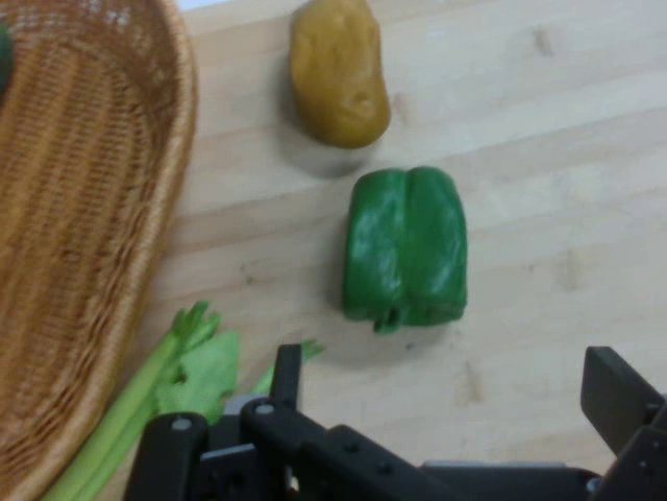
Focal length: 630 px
1. quick one: x, y, z of the green pepper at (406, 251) from the camera in inches? axes x right, y down, z forward.
(1.4, 0.0, 11.9)
